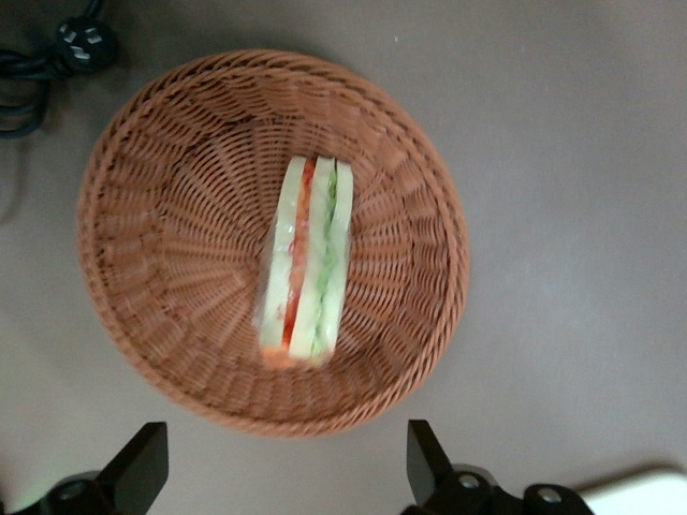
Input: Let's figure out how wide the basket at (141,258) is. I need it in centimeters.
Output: Just about 26.2 cm.
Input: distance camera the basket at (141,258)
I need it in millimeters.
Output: Around 310 mm.
